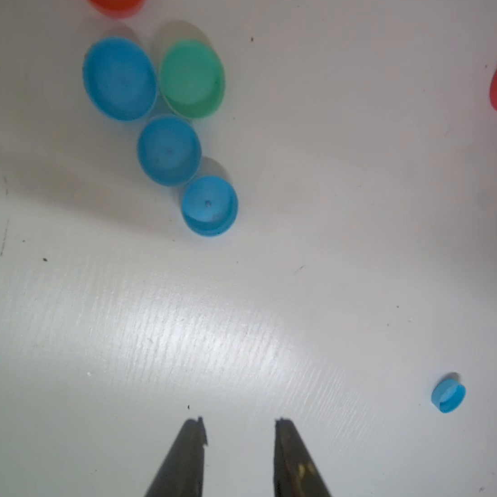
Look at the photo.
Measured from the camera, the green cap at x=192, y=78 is 4.8 in away.
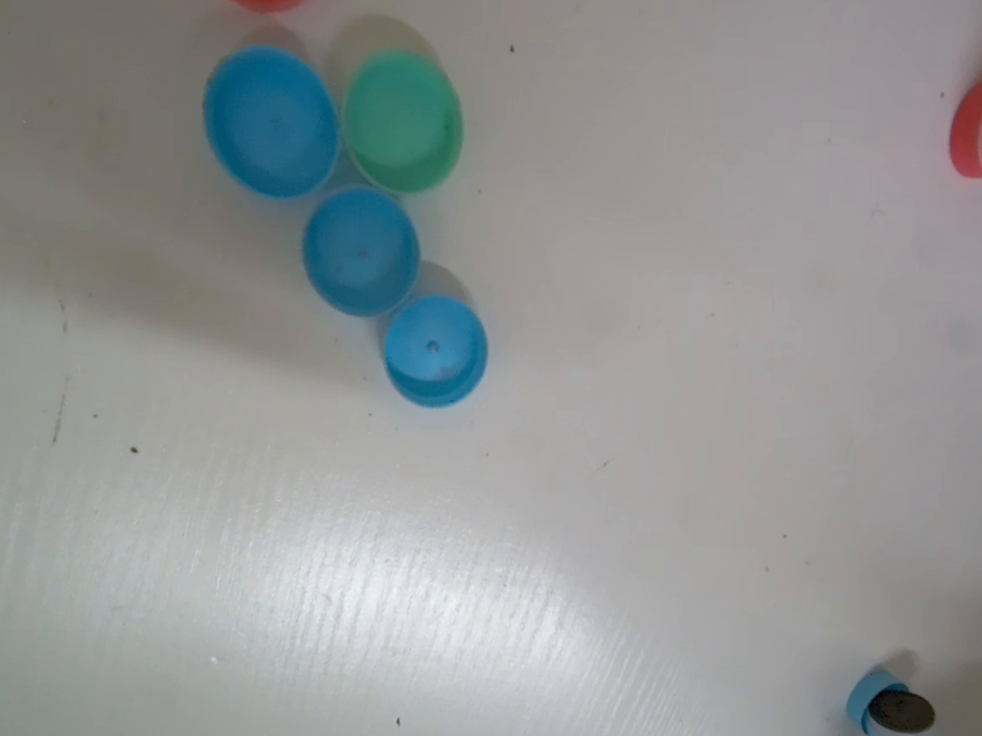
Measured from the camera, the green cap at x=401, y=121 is 5.0 in away.
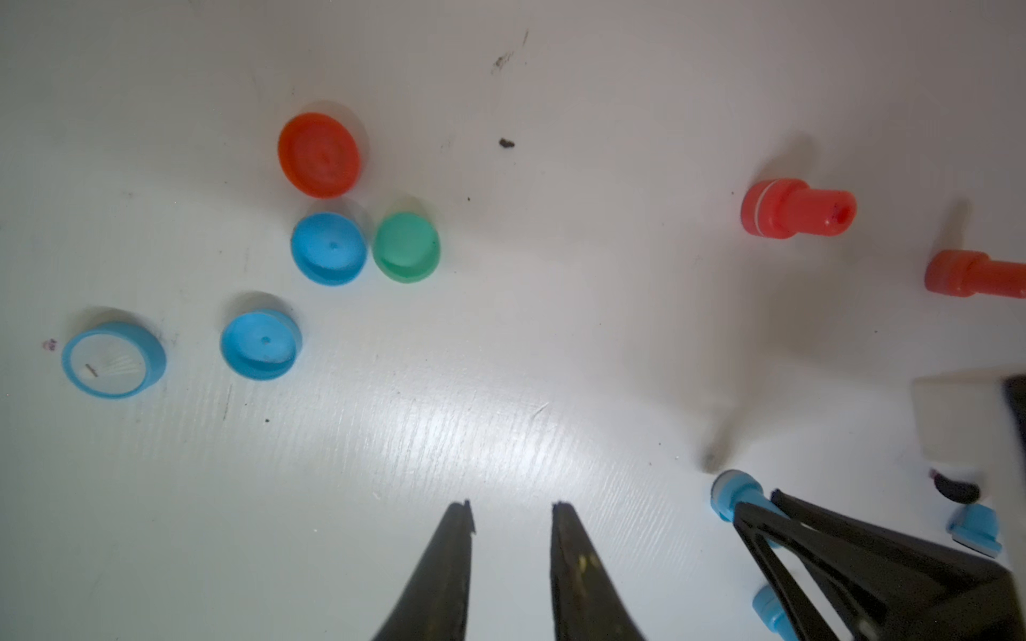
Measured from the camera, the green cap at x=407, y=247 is 5.7 in away.
